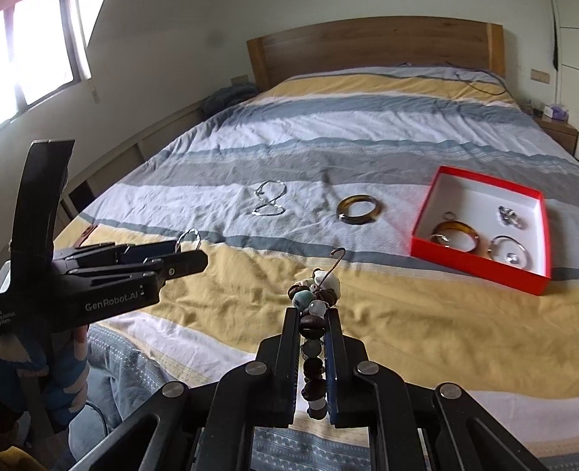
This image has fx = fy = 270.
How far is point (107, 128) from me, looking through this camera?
About 129.5 cm
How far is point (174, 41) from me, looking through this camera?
About 153.6 cm
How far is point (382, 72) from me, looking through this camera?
About 127.8 cm
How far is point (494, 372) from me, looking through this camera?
About 18.4 cm
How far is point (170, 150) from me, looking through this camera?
About 104.8 cm
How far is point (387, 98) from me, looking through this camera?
About 107.5 cm
